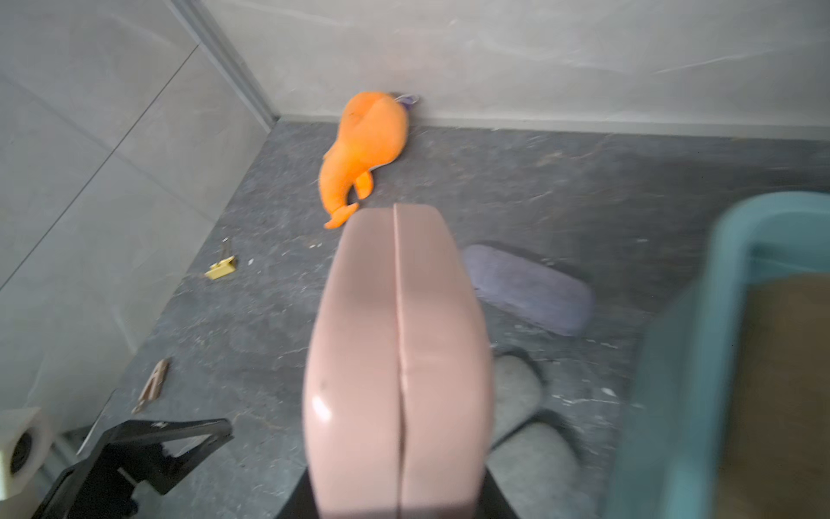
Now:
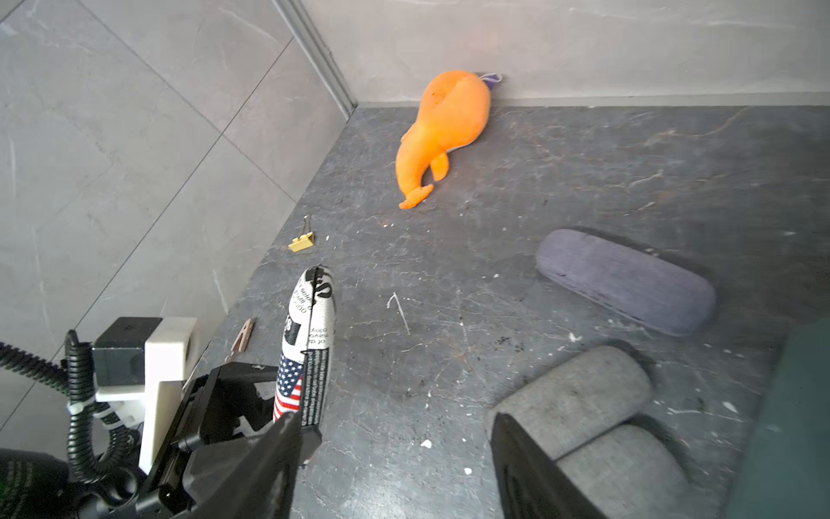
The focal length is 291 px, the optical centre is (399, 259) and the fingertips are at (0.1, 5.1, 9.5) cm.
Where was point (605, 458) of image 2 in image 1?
[516, 455]
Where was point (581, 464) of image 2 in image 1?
[496, 462]
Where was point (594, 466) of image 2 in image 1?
[507, 463]
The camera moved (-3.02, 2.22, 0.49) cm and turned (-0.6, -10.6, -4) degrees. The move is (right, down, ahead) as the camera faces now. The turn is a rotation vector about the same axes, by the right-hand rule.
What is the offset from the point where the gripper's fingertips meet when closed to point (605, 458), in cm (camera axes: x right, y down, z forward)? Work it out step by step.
Same point in image 1: (516, 455)
Lens distortion: small
Corrected for the turn = (516, 455) rotated by (0.6, 10.6, 4) degrees = (567, 479)
Parallax in x = 567 - 605 = -38 px
Pixels from centre = 567 - 399 = 168 px
Depth = (focal length * move right - pixels from centre * move ahead) / parallax = (291 * (-3.02) - 168 * 0.49) / (-38) = (-878.82 - 82.32) / (-38) = -961.14 / (-38) = 25.3 cm
Right of the camera: about 18.0 cm
Down from the camera: about 16.2 cm
From the fingertips = (right, down, depth) - fingertips = (18.0, 16.2, 25.3) - (0.1, 5.1, 9.5) = (17.9, 11.1, 15.8) cm
If I closed now, would that point be between the fingertips? no
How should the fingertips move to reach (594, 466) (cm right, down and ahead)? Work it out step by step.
Same point in image 1: (507, 463)
Lens distortion: small
Corrected for the turn = (507, 463) rotated by (0.6, 10.6, 4) degrees = (556, 486)
Parallax in x = 556 - 594 = -38 px
Pixels from centre = 556 - 399 = 157 px
Depth = (focal length * move right - pixels from centre * move ahead) / parallax = (291 * (-3.02) - 157 * 0.49) / (-38) = (-878.82 - 76.93) / (-38) = -955.75 / (-38) = 25.2 cm
Right of the camera: about 16.9 cm
Down from the camera: about 16.7 cm
From the fingertips = (right, down, depth) - fingertips = (16.9, 16.7, 25.2) - (0.1, 5.1, 9.5) = (16.8, 11.6, 15.7) cm
If I closed now, would that point be between the fingertips? no
